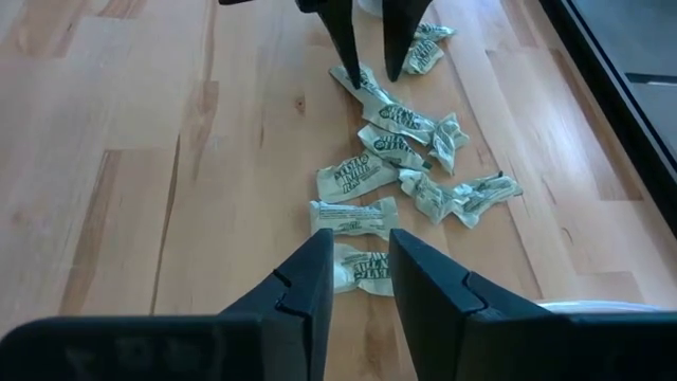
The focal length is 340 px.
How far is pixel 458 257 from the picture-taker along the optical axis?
0.22 m

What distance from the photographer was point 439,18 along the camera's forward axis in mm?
342

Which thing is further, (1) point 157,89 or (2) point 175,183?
(1) point 157,89

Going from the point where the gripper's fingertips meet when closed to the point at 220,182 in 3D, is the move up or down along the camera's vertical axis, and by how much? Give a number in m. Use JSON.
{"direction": "up", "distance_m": 0.022}

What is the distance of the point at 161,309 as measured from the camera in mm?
180

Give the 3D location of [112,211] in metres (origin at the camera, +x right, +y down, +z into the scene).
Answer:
(-0.132, 0.013, 0.201)

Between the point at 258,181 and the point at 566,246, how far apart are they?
8.43 inches

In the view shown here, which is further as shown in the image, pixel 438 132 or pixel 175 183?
pixel 438 132

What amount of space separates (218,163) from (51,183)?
0.10 meters

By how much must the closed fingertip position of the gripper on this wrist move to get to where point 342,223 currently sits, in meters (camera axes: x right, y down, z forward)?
(-0.007, 0.003, 0.099)

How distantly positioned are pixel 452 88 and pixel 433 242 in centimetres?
14.6

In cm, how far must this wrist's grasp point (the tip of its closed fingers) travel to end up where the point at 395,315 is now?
10.5

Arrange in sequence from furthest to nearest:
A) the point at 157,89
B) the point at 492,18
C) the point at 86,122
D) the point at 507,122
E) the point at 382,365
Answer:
the point at 492,18, the point at 507,122, the point at 157,89, the point at 86,122, the point at 382,365

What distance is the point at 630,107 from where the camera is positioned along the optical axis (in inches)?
11.52

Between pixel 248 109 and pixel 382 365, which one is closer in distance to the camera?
pixel 382 365

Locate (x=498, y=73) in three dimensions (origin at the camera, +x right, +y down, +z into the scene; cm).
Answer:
(14.9, -10.6, 31.5)

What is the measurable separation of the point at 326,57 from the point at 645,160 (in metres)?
0.27

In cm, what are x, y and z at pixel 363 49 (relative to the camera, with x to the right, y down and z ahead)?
(2.4, -12.2, 30.2)

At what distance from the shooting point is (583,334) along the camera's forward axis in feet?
0.12

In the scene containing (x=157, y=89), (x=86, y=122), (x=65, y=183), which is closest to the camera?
(x=65, y=183)

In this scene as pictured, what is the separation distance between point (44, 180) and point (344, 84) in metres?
0.21

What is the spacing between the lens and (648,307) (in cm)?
22.2

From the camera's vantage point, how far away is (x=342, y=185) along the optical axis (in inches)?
8.88

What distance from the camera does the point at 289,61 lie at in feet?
0.92

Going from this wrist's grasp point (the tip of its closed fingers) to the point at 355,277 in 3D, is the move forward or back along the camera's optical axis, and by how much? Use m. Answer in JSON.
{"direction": "forward", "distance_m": 0.087}

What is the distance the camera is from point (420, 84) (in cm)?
29.2

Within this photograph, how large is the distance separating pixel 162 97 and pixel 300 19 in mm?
143
